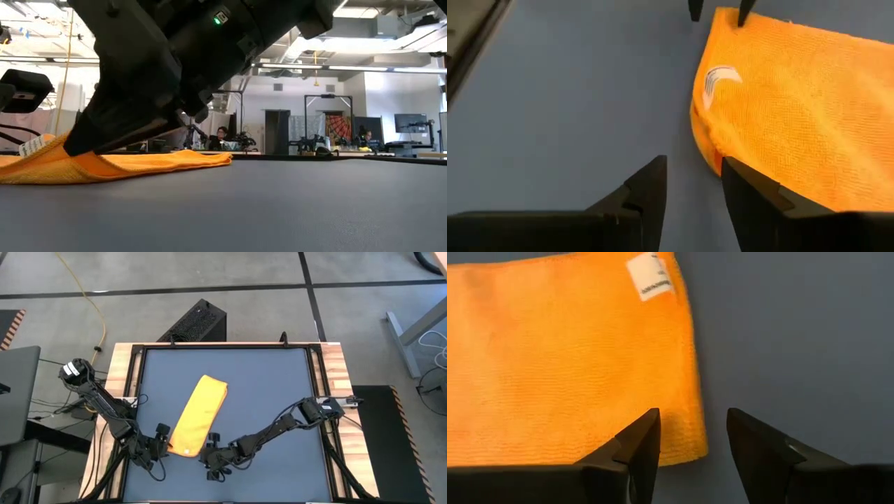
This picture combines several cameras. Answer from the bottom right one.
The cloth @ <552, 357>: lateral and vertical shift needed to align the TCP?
Left 8.8 cm; up 1.9 cm
